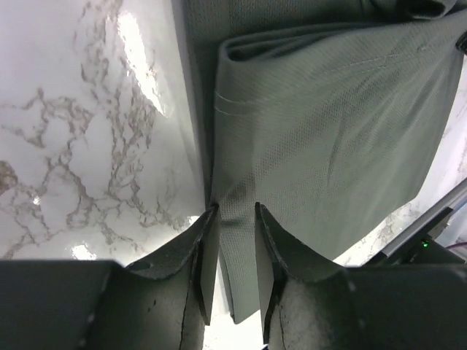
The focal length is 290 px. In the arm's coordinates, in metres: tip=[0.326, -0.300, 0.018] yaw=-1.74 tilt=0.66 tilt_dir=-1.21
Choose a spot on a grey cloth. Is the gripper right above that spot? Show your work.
Grey cloth: at (325, 102)
Where the gripper would land: (230, 208)
Gap right in the image ≈ 0.061 m
Gap up in the image ≈ 0.047 m
Image right, in the arm's axes = (cos(yaw), sin(yaw)) = (cos(-1.74), sin(-1.74)) = (-0.168, -0.986)
Image up, in the arm's axes = (-sin(yaw), cos(yaw)) = (0.986, -0.168)
Move = gap right × image right + gap up × image up = 0.061 × (-0.168, -0.986) + 0.047 × (0.986, -0.168) = (0.036, -0.068) m
Target = tip + move = (0.326, -0.300) + (0.036, -0.068) = (0.362, -0.368) m
Length of the move = √(0.036² + (-0.068)²) = 0.077 m
Lined up (within 0.02 m)? 0.077 ≥ 0.02, so no
